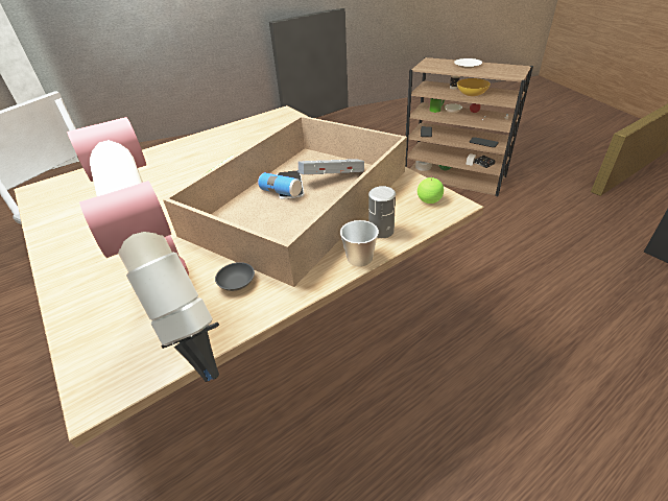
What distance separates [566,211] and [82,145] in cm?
240.6

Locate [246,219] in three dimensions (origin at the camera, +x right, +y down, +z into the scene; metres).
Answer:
(-0.246, -0.087, 1.154)

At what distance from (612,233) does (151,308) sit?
2.35m

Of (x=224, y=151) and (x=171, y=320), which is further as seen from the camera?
(x=224, y=151)

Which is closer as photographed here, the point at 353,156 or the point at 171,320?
the point at 171,320

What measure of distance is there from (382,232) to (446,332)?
85.7 cm

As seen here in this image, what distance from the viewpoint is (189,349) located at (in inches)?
23.82

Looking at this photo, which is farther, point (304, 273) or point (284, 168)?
point (284, 168)

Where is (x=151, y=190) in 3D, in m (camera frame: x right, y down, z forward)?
(-0.253, -0.083, 0.567)

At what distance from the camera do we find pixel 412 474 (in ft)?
4.26

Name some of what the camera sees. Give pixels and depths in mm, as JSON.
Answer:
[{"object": "can", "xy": [382, 210], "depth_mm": 997}, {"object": "box", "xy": [331, 166], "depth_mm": 1244}, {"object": "cup", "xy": [359, 234], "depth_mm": 1002}]

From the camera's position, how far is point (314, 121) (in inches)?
54.57

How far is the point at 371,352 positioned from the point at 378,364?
6.5 cm

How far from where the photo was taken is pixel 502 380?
1533 millimetres

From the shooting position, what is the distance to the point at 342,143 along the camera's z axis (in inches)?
54.12

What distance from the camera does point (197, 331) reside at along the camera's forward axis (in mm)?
581

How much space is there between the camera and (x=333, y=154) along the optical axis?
4.677 ft

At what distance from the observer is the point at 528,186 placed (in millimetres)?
2548
